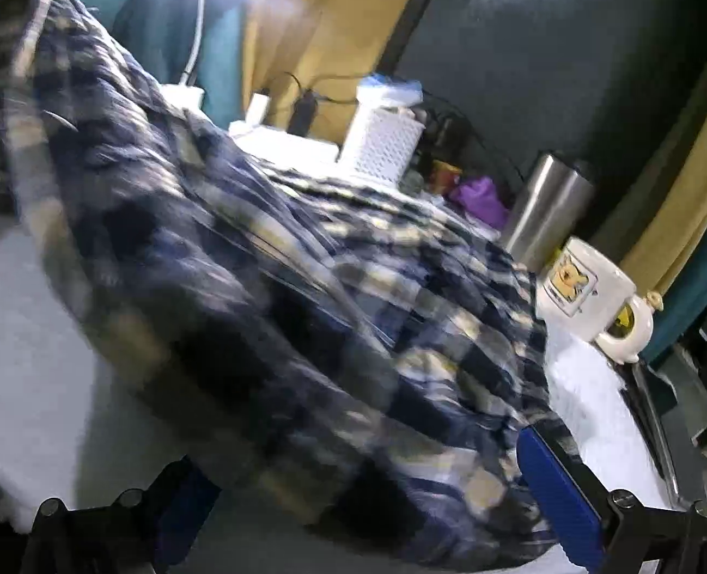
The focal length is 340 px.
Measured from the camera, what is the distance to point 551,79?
1.609 feet

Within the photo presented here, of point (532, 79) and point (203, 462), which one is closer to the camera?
point (203, 462)

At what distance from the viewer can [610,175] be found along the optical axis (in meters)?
0.543

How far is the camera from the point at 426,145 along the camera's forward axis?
582 mm

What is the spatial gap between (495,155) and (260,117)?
43.0cm

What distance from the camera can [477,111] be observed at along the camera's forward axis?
0.548 m

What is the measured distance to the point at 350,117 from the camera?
538 millimetres

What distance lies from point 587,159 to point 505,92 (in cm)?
22.8

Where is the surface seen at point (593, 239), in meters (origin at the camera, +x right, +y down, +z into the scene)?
(0.517, -0.122, 0.588)

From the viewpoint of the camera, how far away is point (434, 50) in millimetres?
499

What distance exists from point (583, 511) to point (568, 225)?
382mm

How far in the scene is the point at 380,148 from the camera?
1.542 ft

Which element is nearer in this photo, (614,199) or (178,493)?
(178,493)

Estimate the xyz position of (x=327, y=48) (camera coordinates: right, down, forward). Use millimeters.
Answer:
(-50, -404, 457)

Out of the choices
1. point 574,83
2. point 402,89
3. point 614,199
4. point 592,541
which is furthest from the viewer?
point 614,199

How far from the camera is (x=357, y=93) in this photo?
0.502 meters

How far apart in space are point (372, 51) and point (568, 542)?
59.7cm

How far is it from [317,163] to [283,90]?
256 mm

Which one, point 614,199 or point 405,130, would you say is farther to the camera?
point 614,199

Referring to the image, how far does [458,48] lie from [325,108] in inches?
11.00

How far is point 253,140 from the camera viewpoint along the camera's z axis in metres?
0.380

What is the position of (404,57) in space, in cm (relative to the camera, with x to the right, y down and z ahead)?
(8.4, -43.1, 51.2)

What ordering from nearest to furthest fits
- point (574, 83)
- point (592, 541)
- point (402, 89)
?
1. point (592, 541)
2. point (402, 89)
3. point (574, 83)
